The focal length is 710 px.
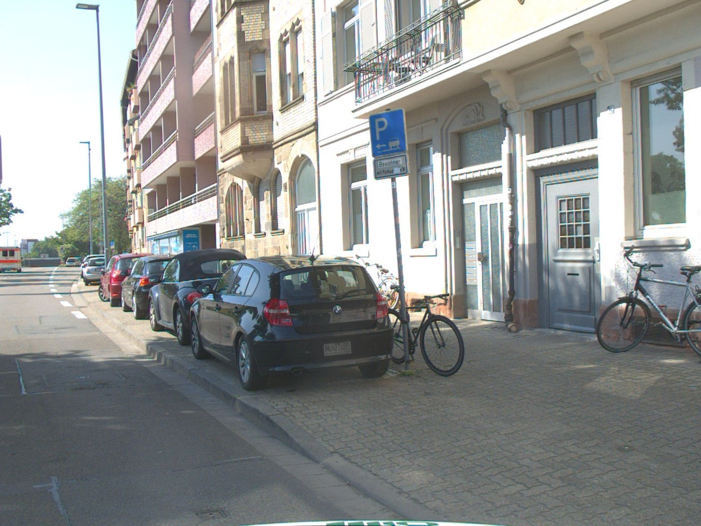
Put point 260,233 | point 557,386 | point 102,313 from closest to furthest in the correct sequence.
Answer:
point 557,386 < point 102,313 < point 260,233

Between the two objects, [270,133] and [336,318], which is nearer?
[336,318]

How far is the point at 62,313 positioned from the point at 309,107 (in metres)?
9.50

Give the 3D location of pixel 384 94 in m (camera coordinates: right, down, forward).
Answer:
(0.74, -3.46, 15.24)

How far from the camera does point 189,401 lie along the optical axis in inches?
307

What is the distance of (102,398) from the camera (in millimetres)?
8025

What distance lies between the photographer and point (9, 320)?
750 inches

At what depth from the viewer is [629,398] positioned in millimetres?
6532

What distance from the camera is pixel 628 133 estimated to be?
949 cm

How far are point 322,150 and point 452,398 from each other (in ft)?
39.5

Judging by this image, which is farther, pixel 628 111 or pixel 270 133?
pixel 270 133

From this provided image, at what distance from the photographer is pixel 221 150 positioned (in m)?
28.1

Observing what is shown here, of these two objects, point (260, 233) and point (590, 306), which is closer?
point (590, 306)

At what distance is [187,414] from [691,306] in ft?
19.1

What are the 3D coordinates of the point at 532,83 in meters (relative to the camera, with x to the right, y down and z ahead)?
(2.82, -2.65, 11.00)

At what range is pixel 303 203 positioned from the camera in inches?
817

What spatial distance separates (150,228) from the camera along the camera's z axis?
48262 mm

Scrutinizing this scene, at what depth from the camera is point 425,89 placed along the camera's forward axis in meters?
12.3

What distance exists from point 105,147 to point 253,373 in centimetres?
1993

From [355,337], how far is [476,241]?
239 inches

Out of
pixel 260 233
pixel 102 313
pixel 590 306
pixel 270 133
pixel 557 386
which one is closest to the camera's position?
pixel 557 386

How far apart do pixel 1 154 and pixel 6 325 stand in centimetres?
1984

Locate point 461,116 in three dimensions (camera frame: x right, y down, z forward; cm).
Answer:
(203, -255, 1293)
